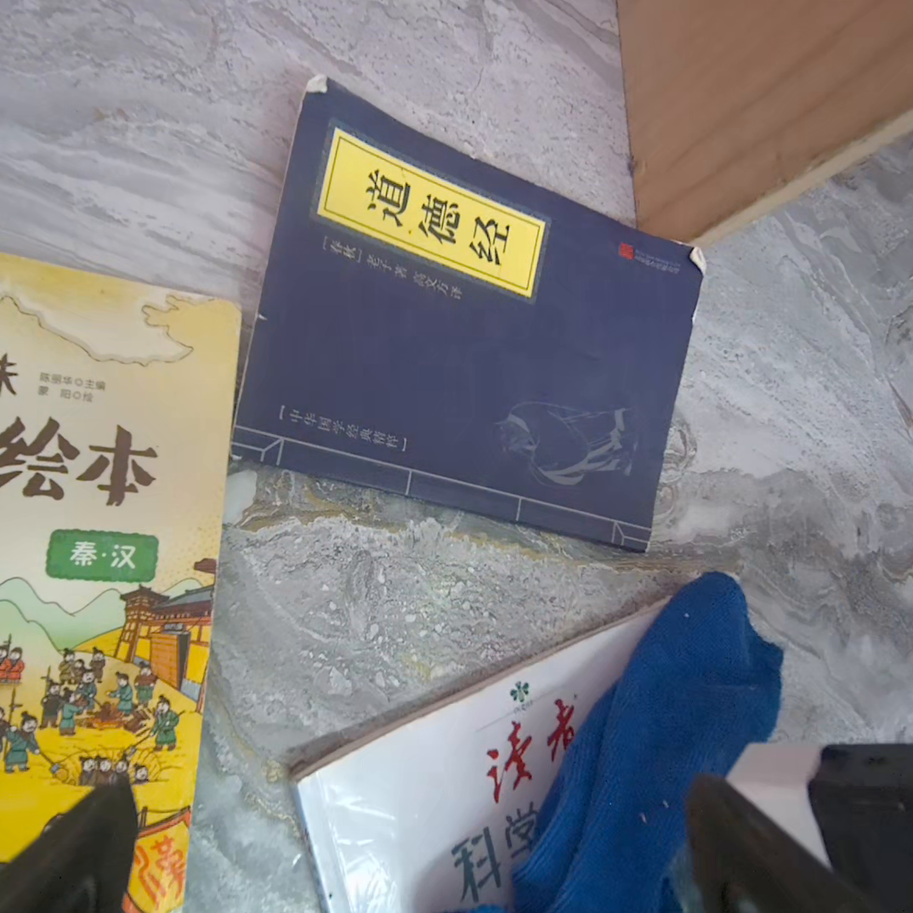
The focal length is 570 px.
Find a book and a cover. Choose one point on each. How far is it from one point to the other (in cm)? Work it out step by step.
Book: pixel (471, 328), depth ≈ 22.9 cm
Cover: pixel (420, 806), depth ≈ 21.4 cm
Gap in the image plane ≈ 17.2 cm
Depth gap = 22.9 − 21.4 = 1.5 cm
Straight-line distance = √(gap in the image plane² + depth gap²) = √(17.2² + 1.5²) = 17.3 cm
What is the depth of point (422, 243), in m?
0.222
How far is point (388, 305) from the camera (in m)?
0.217
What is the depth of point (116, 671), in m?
0.176
